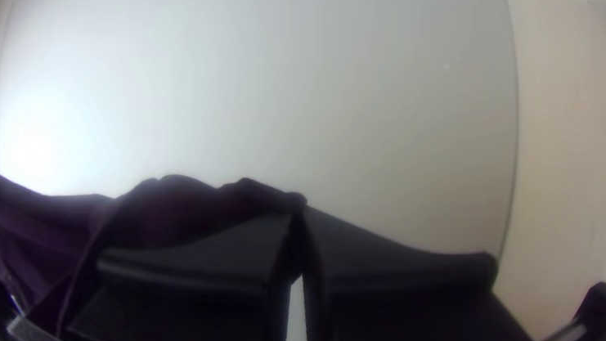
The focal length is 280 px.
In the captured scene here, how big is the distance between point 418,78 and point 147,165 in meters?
0.663

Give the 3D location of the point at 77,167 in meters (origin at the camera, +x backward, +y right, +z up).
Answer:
(-0.588, -0.617, -0.011)

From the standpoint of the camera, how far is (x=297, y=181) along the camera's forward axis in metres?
0.604

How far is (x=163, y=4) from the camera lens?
543 mm

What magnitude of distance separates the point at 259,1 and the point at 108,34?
0.423 m

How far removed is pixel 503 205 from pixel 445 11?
54.8 centimetres

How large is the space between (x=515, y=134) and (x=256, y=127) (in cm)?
68.8

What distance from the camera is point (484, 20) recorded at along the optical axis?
558 millimetres

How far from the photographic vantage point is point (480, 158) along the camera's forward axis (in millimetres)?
618

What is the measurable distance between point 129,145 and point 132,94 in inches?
4.87

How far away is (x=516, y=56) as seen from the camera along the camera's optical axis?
0.571 m

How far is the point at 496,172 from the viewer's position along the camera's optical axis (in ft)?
2.055

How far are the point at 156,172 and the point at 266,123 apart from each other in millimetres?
284

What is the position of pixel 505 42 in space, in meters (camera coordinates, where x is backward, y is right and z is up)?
(-0.567, 0.565, 0.336)

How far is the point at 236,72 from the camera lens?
572 millimetres

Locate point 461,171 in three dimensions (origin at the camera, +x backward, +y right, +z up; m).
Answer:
(-0.621, 0.394, -0.011)

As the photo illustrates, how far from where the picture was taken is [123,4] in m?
0.536

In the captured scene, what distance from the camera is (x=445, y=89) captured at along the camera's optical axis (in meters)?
0.588
